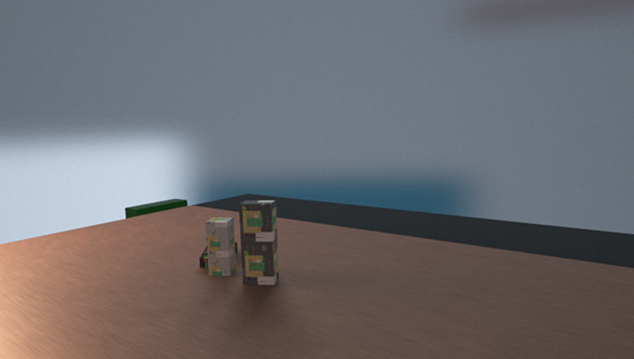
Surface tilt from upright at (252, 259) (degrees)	0
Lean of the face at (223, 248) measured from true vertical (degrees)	0
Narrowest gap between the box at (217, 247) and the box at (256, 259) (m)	0.034
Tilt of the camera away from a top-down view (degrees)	83
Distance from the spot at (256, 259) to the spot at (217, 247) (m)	0.088
